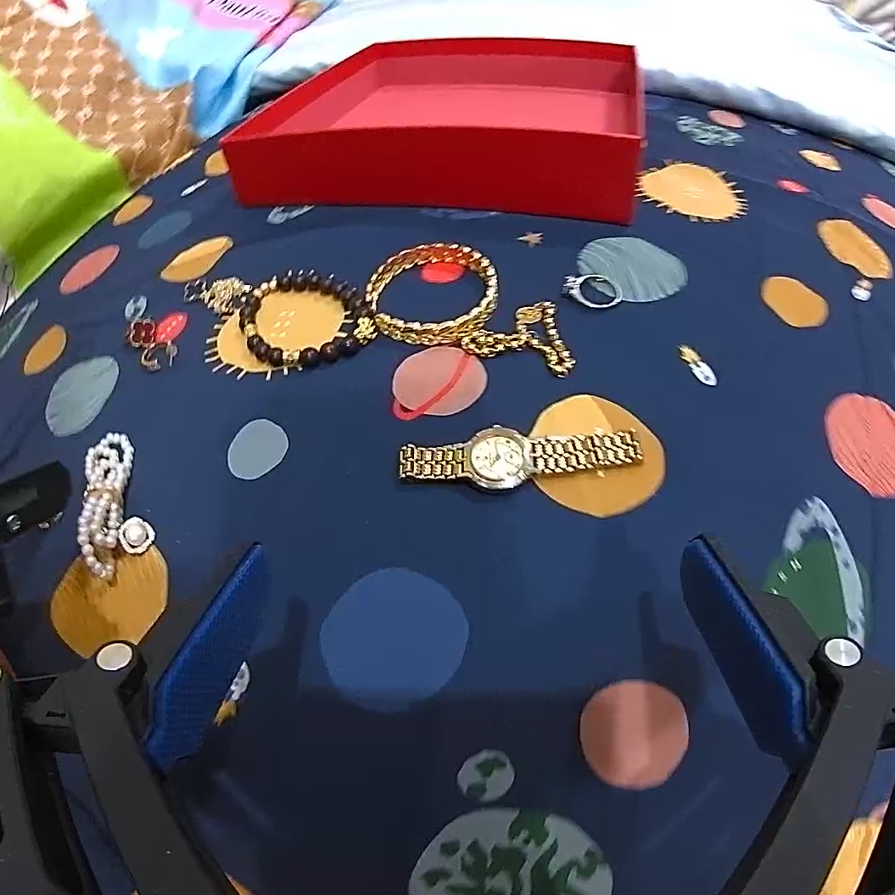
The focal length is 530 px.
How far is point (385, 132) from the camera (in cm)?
23.9
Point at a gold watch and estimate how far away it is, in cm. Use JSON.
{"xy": [498, 457], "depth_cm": 16.9}
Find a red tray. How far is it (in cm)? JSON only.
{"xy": [488, 154], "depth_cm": 23.8}
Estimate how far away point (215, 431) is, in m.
0.186
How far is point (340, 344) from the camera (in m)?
0.206
